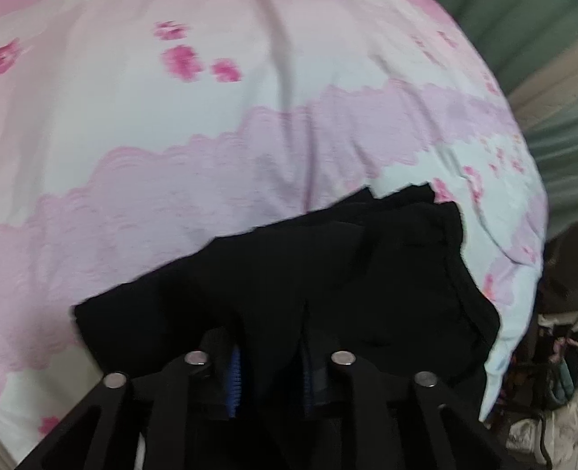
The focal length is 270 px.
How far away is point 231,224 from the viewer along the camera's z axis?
242 mm

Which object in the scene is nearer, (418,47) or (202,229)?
(202,229)

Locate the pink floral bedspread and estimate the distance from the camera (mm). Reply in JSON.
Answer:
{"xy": [166, 121], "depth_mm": 227}

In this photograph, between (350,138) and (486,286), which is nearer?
(350,138)

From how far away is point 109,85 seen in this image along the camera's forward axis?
0.661 feet

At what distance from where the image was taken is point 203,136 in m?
0.244

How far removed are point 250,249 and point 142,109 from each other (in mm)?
195

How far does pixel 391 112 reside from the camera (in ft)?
1.275

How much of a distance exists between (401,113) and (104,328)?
47.7 cm

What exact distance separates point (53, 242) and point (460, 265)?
39.2 cm

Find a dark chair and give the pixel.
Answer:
(567, 264)

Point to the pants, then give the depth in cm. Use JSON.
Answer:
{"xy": [340, 272], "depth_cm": 16.9}

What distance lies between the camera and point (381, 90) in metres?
0.385

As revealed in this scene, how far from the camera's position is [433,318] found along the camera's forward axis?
223 millimetres

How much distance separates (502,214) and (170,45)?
0.752 meters

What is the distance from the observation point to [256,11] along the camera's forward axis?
0.994 feet

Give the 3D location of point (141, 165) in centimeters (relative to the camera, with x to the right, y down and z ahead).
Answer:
(-12.8, -6.2, 21.2)

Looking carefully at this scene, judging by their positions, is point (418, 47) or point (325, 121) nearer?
point (325, 121)

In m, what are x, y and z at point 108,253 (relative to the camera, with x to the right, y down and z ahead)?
(-0.146, 0.014, 0.188)

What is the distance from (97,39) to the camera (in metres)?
0.199
